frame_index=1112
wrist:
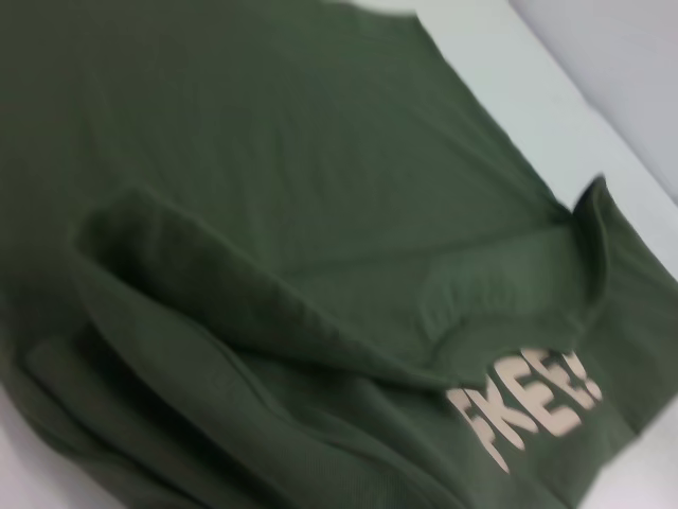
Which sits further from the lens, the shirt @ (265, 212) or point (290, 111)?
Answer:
point (290, 111)
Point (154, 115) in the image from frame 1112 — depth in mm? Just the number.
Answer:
337
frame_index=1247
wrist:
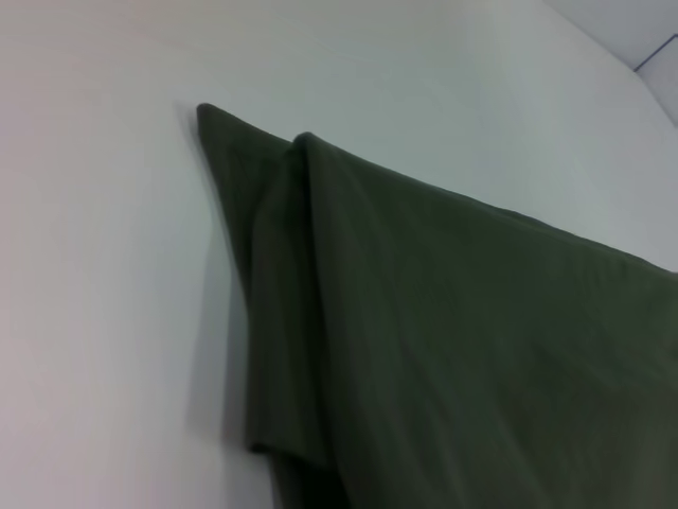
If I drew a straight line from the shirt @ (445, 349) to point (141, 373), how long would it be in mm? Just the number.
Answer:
146
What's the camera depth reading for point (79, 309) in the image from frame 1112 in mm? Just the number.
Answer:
249
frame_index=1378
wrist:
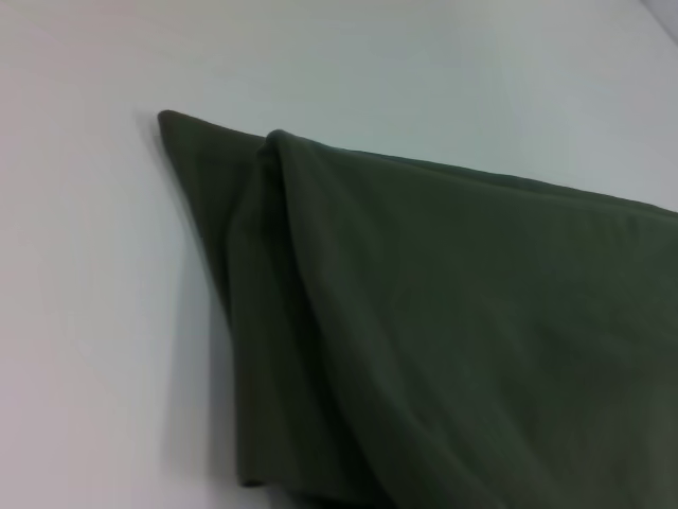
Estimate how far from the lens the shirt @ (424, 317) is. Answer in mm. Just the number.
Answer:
288
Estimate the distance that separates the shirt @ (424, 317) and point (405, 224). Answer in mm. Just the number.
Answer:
58
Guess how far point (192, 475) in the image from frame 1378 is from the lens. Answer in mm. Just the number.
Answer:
196
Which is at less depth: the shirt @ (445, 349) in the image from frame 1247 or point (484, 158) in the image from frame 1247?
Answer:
shirt @ (445, 349) in the image from frame 1247
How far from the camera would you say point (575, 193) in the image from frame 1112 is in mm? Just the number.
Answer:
629
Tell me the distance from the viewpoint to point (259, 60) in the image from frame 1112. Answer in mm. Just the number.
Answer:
426
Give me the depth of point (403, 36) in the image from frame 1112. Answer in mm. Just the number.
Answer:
599
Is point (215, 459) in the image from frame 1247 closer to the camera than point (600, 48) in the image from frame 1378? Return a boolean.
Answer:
True
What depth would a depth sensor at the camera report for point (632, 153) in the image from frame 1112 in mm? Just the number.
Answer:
831
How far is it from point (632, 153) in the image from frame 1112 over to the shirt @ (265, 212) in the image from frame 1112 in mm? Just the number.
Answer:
649
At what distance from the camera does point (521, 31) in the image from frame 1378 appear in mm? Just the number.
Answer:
618
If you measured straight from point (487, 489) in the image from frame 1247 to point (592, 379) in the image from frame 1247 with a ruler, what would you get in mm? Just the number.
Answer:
138
